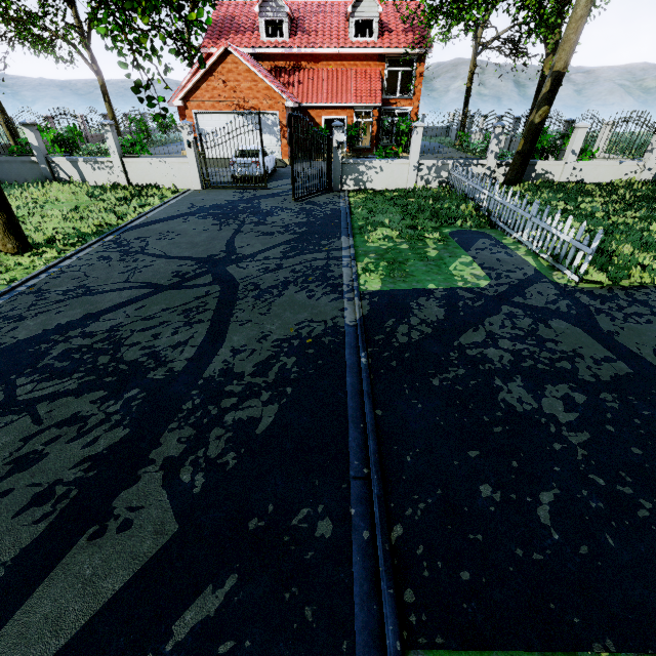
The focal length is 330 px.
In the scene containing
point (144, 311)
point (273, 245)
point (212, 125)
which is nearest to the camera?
point (144, 311)

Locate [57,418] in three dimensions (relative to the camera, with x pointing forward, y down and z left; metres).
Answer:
(3.93, 1.09, 3.23)

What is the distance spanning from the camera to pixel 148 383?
4.43 metres

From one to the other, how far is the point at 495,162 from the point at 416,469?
14940mm

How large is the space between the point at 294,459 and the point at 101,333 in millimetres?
4084

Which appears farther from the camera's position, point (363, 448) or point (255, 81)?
point (255, 81)

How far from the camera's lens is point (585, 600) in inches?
96.2

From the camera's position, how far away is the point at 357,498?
3176 millimetres

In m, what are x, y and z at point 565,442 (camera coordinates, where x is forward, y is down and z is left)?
(3.57, 1.24, -2.58)

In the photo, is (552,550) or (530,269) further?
(530,269)

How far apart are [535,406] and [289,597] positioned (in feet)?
11.1

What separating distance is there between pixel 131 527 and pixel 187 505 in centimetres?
47

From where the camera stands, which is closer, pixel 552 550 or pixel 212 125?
pixel 552 550

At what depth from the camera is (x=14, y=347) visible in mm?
5082

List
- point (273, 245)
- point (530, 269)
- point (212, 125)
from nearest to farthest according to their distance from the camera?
point (530, 269), point (273, 245), point (212, 125)

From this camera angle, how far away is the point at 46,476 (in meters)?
3.32

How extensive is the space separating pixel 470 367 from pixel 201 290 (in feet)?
17.0

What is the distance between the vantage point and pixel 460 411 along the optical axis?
3982 millimetres

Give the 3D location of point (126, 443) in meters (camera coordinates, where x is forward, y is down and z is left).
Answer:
(3.65, 1.28, 2.24)

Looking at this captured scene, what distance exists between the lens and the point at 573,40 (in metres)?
10.8

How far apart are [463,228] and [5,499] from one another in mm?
11104

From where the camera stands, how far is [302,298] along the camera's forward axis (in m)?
6.42

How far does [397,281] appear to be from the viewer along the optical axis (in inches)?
276
